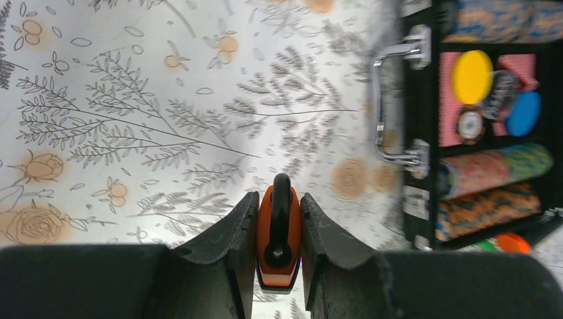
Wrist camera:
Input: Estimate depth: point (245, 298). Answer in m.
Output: Roughly 0.09 metres.
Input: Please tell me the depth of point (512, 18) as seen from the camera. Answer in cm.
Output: Roughly 25 centimetres.
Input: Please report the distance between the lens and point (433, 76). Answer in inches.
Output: That's 9 inches.
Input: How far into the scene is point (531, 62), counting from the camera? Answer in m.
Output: Looks like 0.32 metres.
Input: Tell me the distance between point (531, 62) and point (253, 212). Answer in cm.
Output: Straight line: 38 centimetres.
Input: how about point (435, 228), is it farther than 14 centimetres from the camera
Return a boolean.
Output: true
